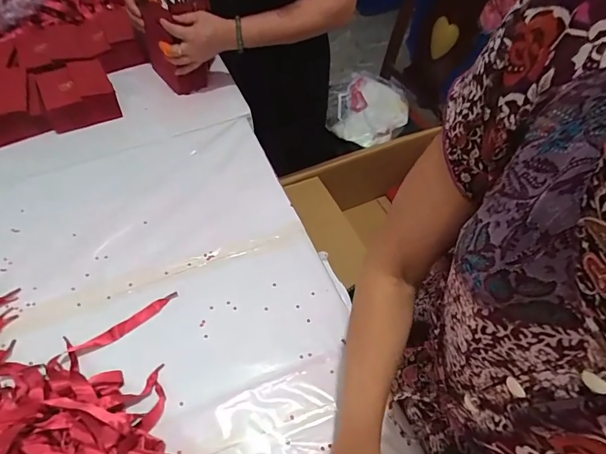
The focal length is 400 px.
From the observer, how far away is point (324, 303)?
2.002 feet

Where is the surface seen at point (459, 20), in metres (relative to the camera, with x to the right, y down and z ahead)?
(0.452, -0.601, 1.242)

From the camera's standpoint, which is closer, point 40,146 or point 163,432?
point 163,432

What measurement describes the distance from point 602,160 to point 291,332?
0.45m

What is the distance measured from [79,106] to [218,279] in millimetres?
508

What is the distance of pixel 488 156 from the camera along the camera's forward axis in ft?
0.92

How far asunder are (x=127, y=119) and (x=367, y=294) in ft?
2.28

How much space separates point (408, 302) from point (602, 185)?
9.76 inches

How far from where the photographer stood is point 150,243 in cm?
65.0

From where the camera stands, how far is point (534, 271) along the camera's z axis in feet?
0.75

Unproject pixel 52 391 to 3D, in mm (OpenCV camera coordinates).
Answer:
(-338, 222, 495)

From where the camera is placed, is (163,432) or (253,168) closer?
(163,432)

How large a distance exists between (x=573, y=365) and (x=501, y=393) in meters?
0.06

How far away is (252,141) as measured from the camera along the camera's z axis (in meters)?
0.81

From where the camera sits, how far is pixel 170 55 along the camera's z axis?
0.81 meters

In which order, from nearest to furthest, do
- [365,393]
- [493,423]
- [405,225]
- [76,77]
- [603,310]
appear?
[603,310] → [493,423] → [405,225] → [365,393] → [76,77]

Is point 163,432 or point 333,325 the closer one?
point 163,432

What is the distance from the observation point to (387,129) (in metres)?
1.29

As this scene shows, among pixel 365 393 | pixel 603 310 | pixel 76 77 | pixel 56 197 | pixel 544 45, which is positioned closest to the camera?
pixel 603 310

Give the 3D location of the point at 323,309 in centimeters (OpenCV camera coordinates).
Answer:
(2.9, 12.6, 60.4)

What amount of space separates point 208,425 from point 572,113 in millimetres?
501

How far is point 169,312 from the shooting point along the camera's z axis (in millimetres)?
587

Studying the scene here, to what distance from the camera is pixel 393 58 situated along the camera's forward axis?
59.75 inches
